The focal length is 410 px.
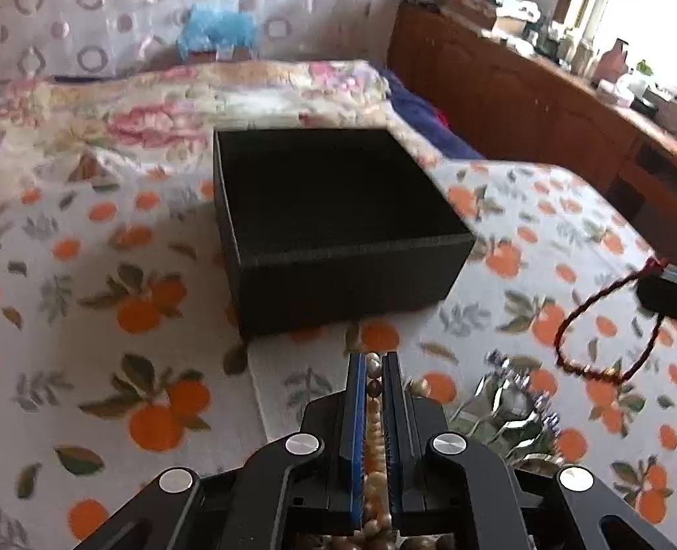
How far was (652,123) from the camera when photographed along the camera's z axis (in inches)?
42.55

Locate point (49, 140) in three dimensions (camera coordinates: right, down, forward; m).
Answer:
(-0.755, -0.335, 0.815)

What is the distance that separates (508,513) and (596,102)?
146.9 cm

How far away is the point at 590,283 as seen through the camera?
0.291 m

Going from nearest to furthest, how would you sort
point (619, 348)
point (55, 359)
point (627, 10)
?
point (55, 359), point (619, 348), point (627, 10)

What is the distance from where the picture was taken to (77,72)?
1.480m

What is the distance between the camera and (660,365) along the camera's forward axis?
0.239m

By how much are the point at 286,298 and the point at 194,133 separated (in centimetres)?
86.1

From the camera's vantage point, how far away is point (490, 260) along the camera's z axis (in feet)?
0.949

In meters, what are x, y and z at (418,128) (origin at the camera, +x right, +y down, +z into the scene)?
(0.230, -0.432, 1.131)

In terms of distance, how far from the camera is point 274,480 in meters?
0.070

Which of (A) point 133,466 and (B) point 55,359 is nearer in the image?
(A) point 133,466

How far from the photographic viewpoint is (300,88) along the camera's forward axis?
3.936 ft

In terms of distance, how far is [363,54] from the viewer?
2.024 metres

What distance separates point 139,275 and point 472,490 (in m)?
0.219

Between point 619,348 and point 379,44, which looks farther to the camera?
point 379,44

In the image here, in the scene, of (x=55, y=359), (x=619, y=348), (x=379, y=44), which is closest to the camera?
(x=55, y=359)

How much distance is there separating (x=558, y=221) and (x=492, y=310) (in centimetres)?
16.5

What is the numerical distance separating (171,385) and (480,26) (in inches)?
73.67

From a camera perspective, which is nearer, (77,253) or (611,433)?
(611,433)

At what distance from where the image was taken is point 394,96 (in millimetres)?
1277

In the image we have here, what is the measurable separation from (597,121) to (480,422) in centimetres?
135.1

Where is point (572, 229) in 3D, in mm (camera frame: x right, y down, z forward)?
(225, -43, 345)
